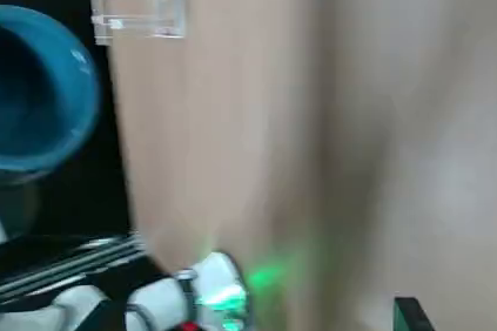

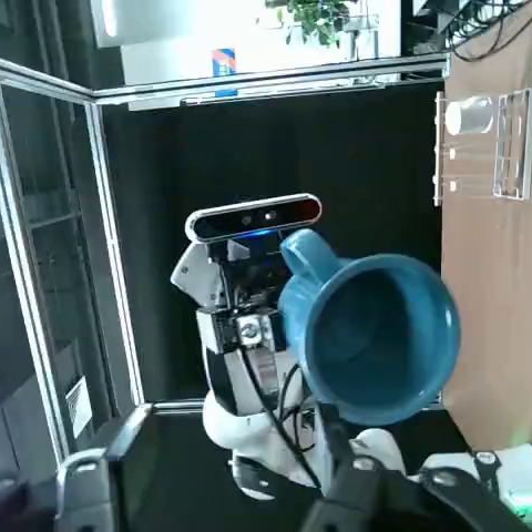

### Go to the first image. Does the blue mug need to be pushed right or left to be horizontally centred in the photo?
Right

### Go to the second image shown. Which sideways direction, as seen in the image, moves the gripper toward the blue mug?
Right

